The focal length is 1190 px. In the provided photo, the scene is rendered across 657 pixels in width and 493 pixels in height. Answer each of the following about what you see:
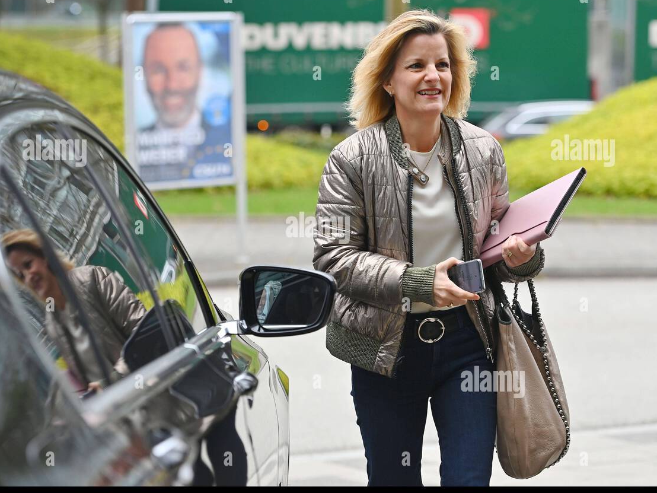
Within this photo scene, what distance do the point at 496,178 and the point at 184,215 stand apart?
42.7ft

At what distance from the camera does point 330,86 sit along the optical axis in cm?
2755

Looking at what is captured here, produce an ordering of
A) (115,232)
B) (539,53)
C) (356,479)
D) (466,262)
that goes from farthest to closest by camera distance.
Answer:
(539,53), (356,479), (466,262), (115,232)

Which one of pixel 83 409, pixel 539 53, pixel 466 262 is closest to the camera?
pixel 83 409

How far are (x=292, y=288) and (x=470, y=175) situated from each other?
0.92 meters

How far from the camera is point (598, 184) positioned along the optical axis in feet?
59.9

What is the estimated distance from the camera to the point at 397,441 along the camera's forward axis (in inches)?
138

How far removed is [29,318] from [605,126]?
1954 cm

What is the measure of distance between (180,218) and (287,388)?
1315cm

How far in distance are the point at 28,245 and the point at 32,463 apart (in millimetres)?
486

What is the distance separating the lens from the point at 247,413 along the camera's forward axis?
2.43 metres

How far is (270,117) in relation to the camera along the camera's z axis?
27153mm

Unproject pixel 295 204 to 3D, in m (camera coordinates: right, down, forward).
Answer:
(-0.48, -0.61, 17.30)

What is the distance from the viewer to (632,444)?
6378 mm

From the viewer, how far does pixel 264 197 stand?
60.3 feet

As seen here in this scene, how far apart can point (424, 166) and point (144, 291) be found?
127 cm

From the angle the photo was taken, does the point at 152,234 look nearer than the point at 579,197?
Yes

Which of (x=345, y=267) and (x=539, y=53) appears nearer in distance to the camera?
(x=345, y=267)

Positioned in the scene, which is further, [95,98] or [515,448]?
[95,98]

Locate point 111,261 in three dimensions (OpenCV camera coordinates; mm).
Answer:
(-436, 31, 2375)

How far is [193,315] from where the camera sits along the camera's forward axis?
9.03ft

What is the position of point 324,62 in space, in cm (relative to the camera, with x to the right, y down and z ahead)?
(-9, -419, 2703)

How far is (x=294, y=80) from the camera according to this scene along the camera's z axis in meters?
27.0
